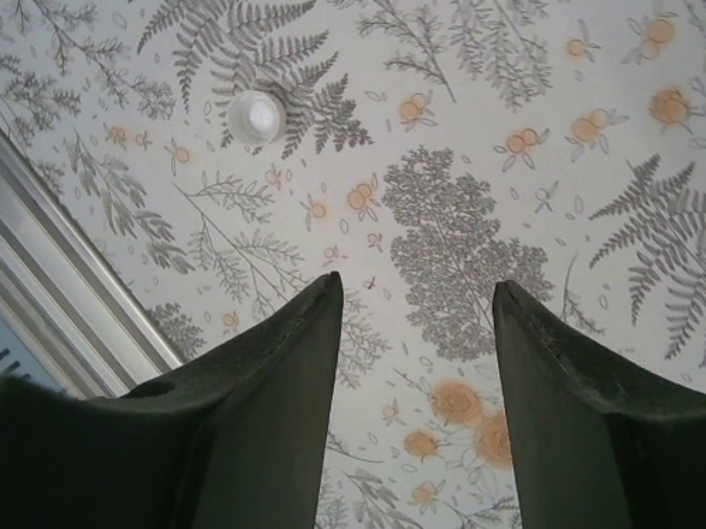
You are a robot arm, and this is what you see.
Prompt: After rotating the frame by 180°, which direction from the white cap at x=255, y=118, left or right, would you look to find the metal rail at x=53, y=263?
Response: right

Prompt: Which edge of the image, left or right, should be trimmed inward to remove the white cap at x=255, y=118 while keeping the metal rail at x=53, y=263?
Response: right

